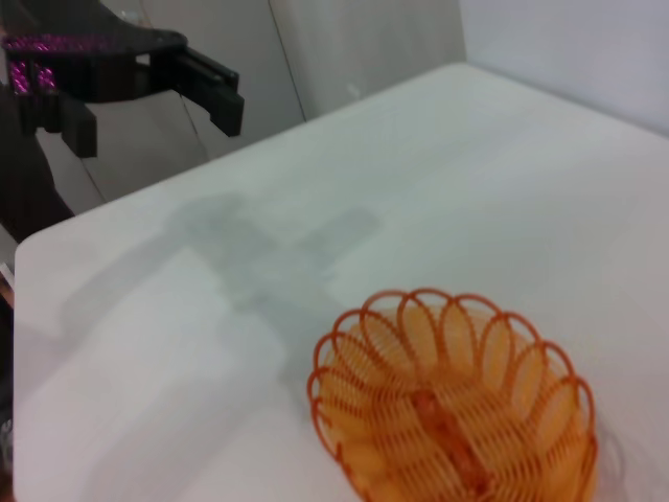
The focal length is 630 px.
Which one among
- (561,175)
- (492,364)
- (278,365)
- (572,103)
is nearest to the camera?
(492,364)

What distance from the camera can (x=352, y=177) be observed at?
0.672 metres

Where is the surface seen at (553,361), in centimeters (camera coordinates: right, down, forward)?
(13.5, 6.9, 40.7)

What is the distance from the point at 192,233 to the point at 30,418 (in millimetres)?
237

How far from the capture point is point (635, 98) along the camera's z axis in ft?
2.046

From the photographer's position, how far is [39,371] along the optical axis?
1.716ft

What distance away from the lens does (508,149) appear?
25.45 inches

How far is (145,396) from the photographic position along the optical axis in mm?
469

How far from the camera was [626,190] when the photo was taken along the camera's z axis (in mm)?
546

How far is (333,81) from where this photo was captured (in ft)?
5.597

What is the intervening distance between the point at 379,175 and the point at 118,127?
4.722 feet

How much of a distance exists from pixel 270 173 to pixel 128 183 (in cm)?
140.4

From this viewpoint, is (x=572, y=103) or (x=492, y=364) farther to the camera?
(x=572, y=103)

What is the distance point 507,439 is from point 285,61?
1864 mm

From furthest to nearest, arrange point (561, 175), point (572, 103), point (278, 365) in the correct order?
point (572, 103) → point (561, 175) → point (278, 365)

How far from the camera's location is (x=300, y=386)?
1.454 feet

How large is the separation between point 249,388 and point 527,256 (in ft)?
0.781

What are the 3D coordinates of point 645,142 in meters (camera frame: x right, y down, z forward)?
(0.285, -0.104, 0.599)

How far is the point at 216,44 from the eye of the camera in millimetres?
1939

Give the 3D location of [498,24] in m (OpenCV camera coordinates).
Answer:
(0.187, -0.273, 0.761)

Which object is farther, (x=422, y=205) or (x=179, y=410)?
(x=422, y=205)

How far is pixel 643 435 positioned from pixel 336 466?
17.6 cm

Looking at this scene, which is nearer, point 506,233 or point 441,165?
point 506,233
